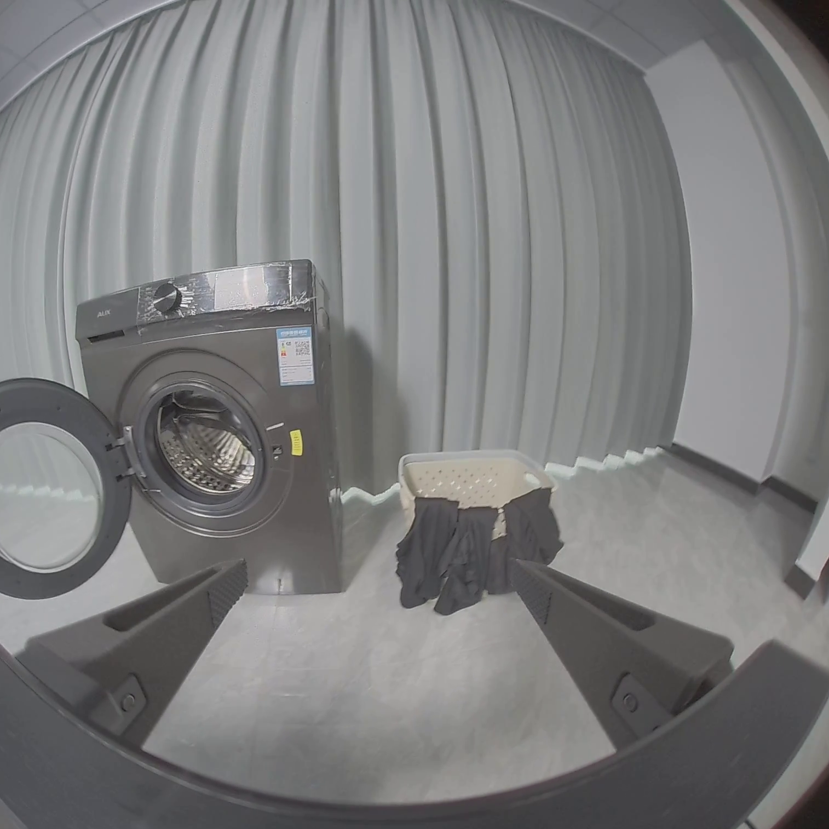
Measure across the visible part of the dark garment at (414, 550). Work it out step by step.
True size ~ 9.9 cm
Endpoints: (397, 546), (441, 557)
Size in the image = sqrt((441 - 397)**2 + (557 - 546)**2) = 45 px
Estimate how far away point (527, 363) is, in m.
1.191
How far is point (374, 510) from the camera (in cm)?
115.5
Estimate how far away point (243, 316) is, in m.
0.497
